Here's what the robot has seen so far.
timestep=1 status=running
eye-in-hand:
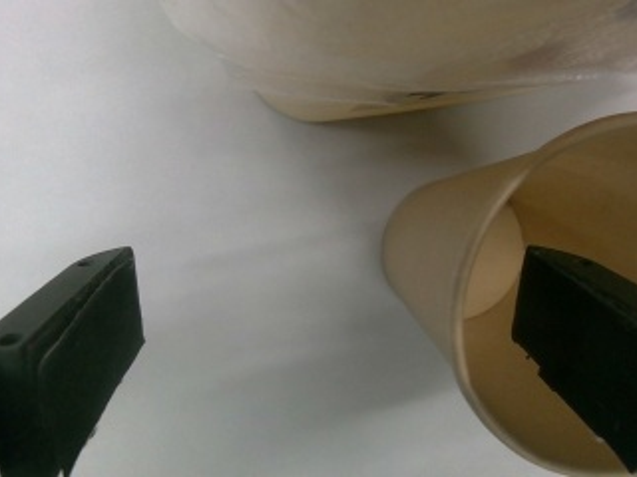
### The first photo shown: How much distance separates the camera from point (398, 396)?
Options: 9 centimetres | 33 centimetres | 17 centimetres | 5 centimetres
17 centimetres

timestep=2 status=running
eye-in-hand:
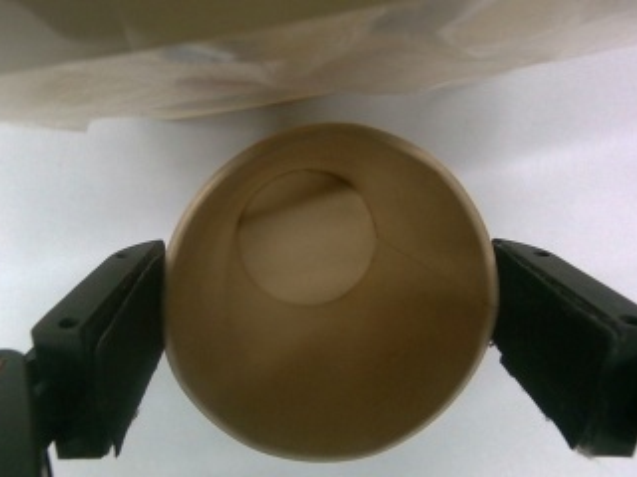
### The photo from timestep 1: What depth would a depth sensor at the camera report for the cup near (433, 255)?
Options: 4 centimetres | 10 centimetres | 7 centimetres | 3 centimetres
10 centimetres

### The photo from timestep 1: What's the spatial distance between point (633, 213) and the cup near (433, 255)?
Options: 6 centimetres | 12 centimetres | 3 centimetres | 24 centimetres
6 centimetres

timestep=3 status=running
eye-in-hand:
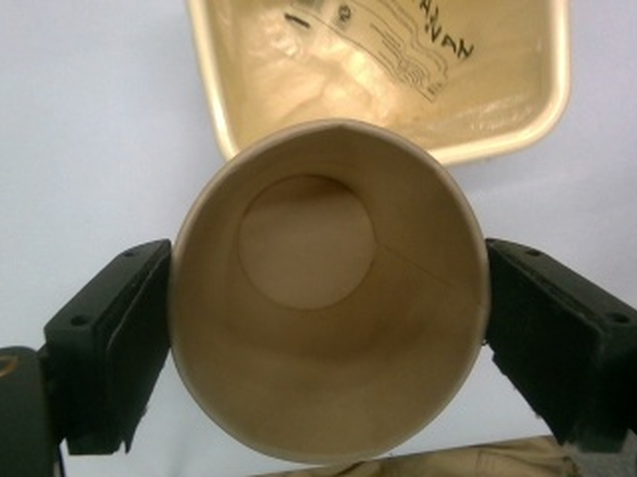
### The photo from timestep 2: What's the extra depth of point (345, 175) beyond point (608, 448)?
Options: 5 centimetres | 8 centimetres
8 centimetres

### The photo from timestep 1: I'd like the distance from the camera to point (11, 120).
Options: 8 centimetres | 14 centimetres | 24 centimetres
14 centimetres

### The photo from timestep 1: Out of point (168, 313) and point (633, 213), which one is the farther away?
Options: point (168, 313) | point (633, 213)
point (168, 313)

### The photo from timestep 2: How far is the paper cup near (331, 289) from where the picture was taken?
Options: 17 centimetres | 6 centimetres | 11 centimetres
17 centimetres

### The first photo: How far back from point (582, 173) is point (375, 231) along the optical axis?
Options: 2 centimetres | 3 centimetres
3 centimetres

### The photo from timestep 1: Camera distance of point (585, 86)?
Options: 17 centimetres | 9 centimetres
17 centimetres

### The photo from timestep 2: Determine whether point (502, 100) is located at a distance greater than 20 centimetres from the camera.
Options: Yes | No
No

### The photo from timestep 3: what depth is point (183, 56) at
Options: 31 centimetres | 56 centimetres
31 centimetres

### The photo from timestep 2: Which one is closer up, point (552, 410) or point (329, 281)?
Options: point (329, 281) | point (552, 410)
point (552, 410)

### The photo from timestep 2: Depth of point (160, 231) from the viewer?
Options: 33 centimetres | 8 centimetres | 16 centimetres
16 centimetres

